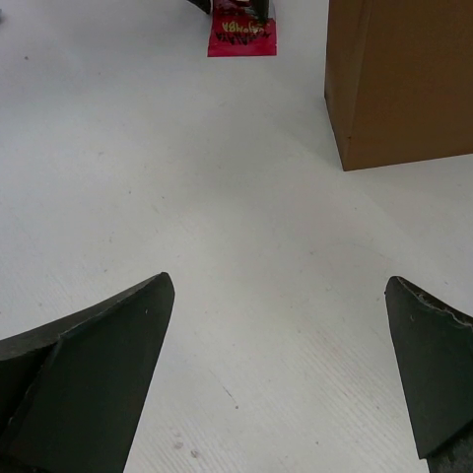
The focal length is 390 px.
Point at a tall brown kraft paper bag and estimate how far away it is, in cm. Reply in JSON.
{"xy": [431, 79], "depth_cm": 31.7}
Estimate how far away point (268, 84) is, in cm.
47.5
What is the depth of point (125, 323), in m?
0.109
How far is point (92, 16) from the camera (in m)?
0.531
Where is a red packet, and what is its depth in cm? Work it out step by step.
Pixel: (240, 33)
Edge pixels: (212, 28), (275, 28)
Apparent span = 275 - 212 = 63 px
Actual span: about 8.3 cm
Distance from the camera = focal length * actual span / apparent span = 390 * 8.3 / 63 = 51.4 cm
